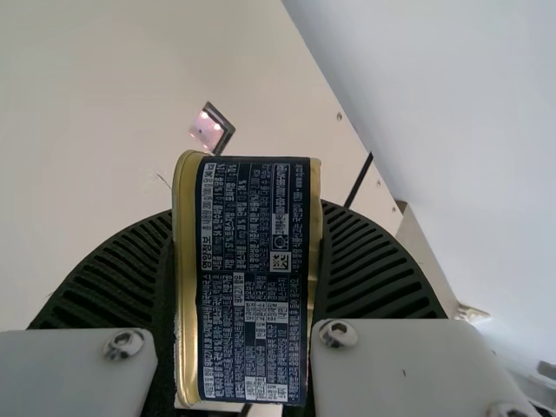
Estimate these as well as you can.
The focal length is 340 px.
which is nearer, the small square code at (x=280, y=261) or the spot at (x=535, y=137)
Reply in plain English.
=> Looking at the small square code at (x=280, y=261) and the spot at (x=535, y=137), what sits nearer the lens is the small square code at (x=280, y=261).
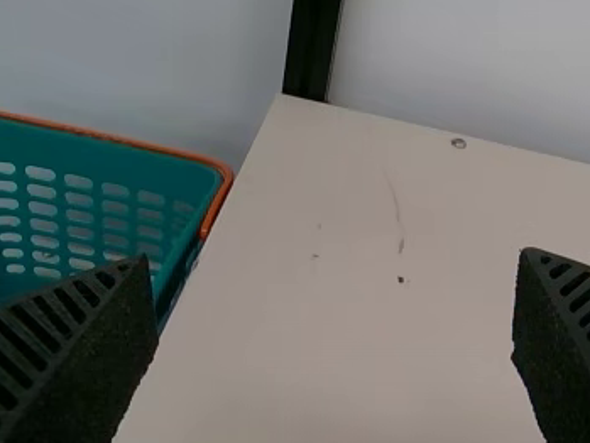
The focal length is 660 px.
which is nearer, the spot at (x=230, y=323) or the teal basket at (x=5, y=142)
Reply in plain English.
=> Looking at the spot at (x=230, y=323) and the teal basket at (x=5, y=142), what sits nearer the lens is the spot at (x=230, y=323).
